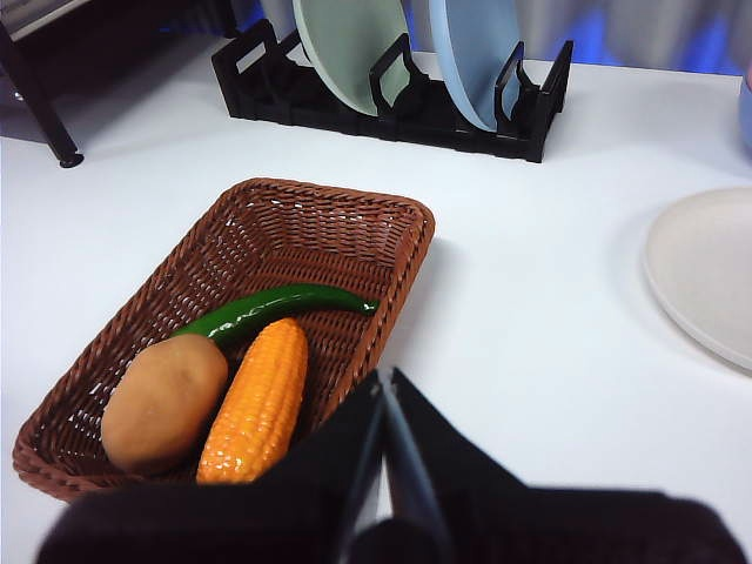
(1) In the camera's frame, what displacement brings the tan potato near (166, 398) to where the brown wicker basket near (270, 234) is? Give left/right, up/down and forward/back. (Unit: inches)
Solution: Right 1.0 in, then up 4.5 in, then forward 6.9 in.
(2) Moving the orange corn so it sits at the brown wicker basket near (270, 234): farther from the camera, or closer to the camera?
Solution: Farther.
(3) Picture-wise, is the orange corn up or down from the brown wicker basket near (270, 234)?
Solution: Down.
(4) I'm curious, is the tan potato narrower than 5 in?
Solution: Yes.
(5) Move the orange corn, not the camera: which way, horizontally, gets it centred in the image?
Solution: Right.
